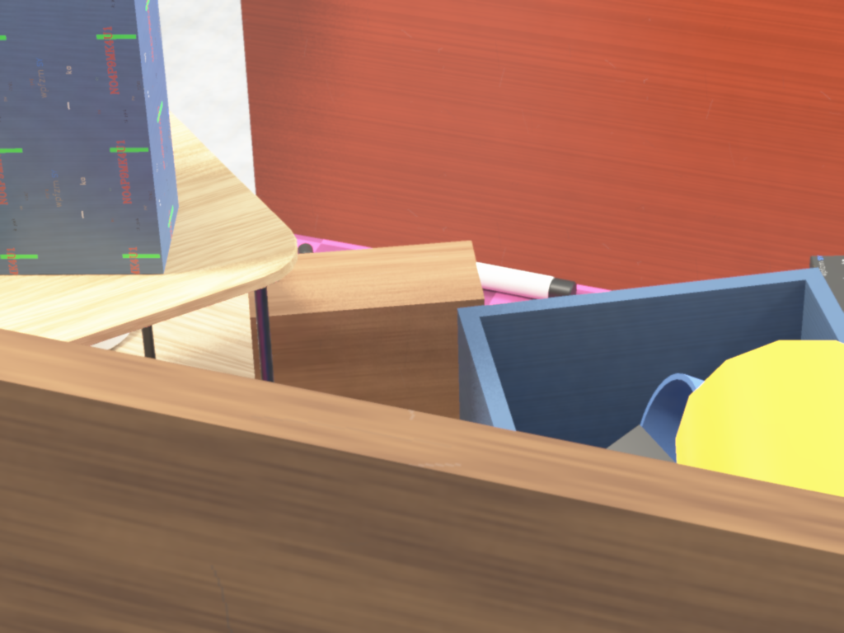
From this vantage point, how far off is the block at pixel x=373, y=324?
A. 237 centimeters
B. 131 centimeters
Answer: B
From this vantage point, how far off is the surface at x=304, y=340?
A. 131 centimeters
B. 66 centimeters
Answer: A
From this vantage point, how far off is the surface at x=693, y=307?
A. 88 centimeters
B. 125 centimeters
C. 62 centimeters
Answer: B
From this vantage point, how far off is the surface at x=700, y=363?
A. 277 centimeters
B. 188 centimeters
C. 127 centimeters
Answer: C
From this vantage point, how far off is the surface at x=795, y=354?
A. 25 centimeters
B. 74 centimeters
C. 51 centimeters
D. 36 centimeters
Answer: B
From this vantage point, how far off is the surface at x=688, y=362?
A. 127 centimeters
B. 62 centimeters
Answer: A
